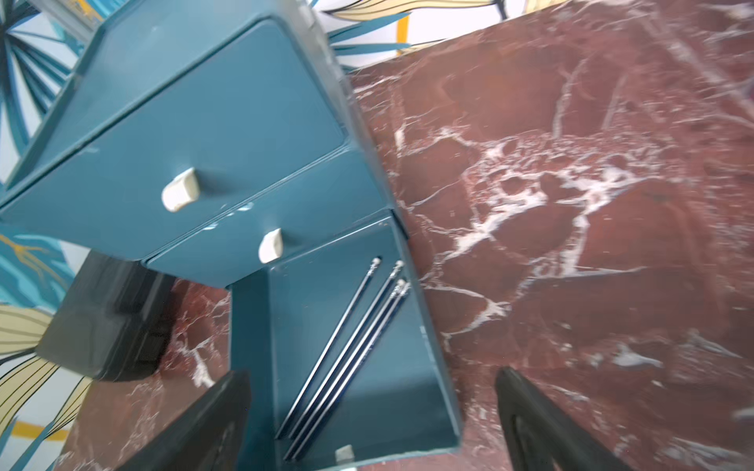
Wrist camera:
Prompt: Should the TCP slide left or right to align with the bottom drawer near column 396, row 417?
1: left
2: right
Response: 2: right

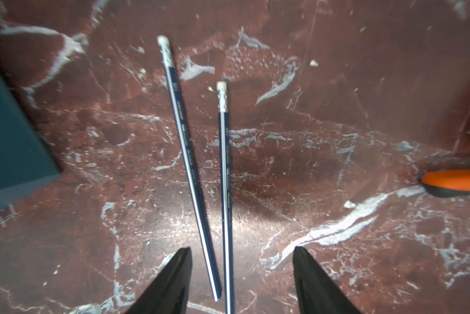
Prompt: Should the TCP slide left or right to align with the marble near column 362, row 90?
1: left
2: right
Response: 2: right

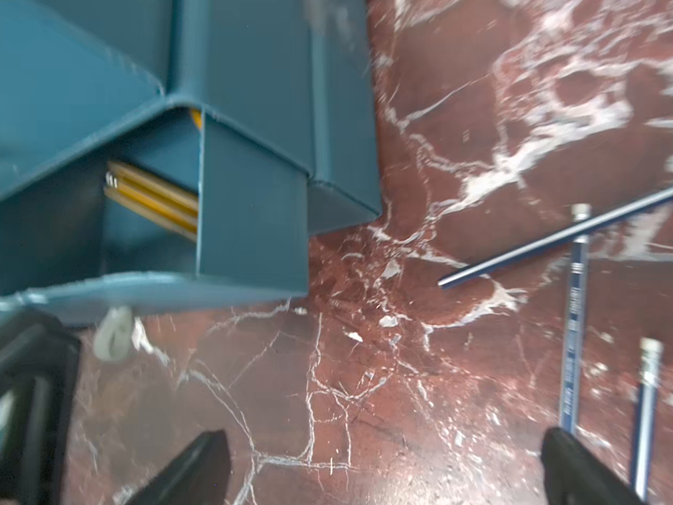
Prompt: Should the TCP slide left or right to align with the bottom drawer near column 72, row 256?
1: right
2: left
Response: 2: left

